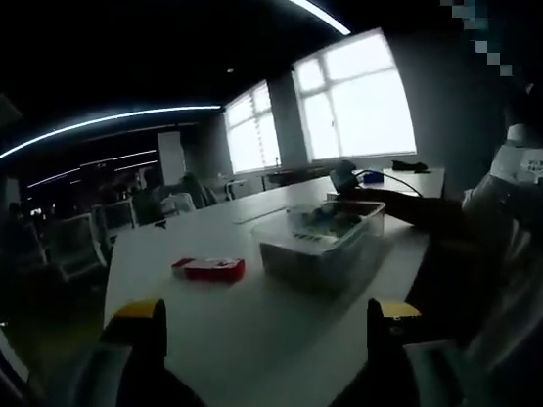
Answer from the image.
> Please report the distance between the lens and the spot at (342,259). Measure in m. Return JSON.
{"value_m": 0.272}
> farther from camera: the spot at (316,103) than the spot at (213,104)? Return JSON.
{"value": false}
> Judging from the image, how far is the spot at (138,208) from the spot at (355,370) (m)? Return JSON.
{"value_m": 1.951}
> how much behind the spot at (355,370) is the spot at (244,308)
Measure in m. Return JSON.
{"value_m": 0.127}
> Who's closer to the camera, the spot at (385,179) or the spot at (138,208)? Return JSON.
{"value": "spot at (385,179)"}
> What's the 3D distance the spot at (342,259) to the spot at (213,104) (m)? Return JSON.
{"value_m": 5.155}
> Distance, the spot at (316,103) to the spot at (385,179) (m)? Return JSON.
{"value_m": 2.196}
